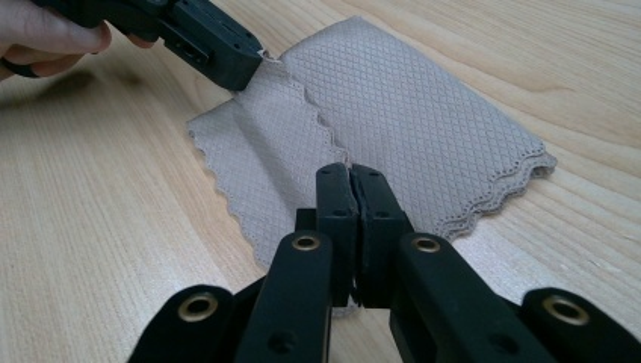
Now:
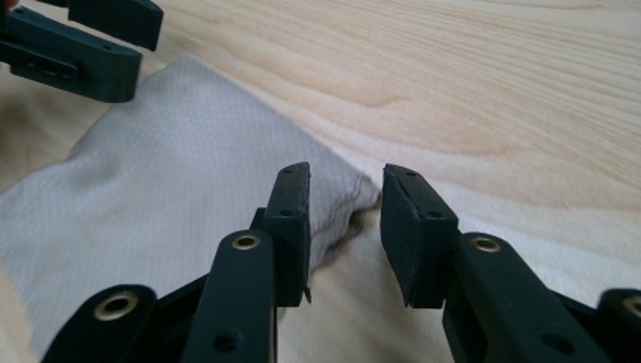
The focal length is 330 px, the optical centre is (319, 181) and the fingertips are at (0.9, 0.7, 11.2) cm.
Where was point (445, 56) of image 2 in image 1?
[610, 57]
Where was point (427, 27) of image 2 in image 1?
[590, 28]
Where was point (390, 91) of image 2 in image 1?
[552, 80]
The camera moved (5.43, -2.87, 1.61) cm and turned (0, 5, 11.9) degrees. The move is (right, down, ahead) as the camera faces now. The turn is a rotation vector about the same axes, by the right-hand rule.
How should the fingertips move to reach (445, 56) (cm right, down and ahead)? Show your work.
In image 1: (610, 57)
Lens distortion: small
Corrected for the turn = (610, 57) rotated by (0, -5, -11.9) degrees = (534, 14)
Parallax in x = 534 − 445 = 89 px
Pixels from centre = 534 − 319 = 215 px
Depth = (focal length × move right − pixels from centre × move ahead) ÷ parallax = (330 × 5.43 − 215 × 1.61) ÷ 89 = (1791.9 − 346.15) ÷ 89 = 1445.75 ÷ 89 = 16.2 cm
Right of the camera = (x − centre x) × depth ÷ focal length = (445 − 319) × 16.2 ÷ 330 = 6.2 cm
Down from the camera = (y − centre y) × depth ÷ focal length = (56 − 181) × 16.2 ÷ 330 = -6.1 cm
Offset = (right, down, depth) − fingertips = (6.2, -6.1, 16.2) − (0.9, 0.7, 11.2) = (5.3, -6.8, 5.0) cm
Is that point where the fingertips would close? no
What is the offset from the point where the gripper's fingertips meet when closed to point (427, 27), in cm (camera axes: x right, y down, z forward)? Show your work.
In image 1: (590, 28)
Lens distortion: small
Corrected for the turn = (590, 28) rotated by (0, -5, -11.9) degrees = (511, -10)
Parallax in x = 511 − 427 = 84 px
Pixels from centre = 511 − 319 = 192 px
Depth = (focal length × move right − pixels from centre × move ahead) ÷ parallax = (330 × 5.43 − 192 × 1.61) ÷ 84 = (1791.9 − 309.12) ÷ 84 = 1482.78 ÷ 84 = 17.7 cm
Right of the camera = (x − centre x) × depth ÷ focal length = (427 − 319) × 17.7 ÷ 330 = 5.8 cm
Down from the camera = (y − centre y) × depth ÷ focal length = (27 − 181) × 17.7 ÷ 330 = -8.3 cm
Offset = (right, down, depth) − fingertips = (5.8, -8.3, 17.7) − (0.9, 0.7, 11.2) = (4.9, -9.0, 6.5) cm
Is that point where the fingertips would close? no
